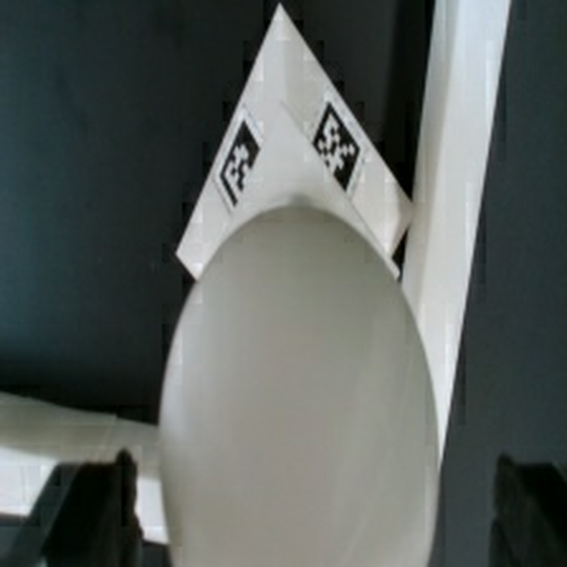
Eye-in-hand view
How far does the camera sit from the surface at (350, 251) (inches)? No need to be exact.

I'd say 3 in.

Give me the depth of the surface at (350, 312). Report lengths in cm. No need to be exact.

The surface at (350, 312) sits about 9 cm away.

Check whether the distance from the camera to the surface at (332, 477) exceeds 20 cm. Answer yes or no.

No.

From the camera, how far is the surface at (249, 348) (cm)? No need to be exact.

The surface at (249, 348) sits about 9 cm away.

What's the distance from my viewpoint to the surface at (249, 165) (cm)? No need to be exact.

About 19 cm.

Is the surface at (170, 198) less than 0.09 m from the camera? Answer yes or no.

No.

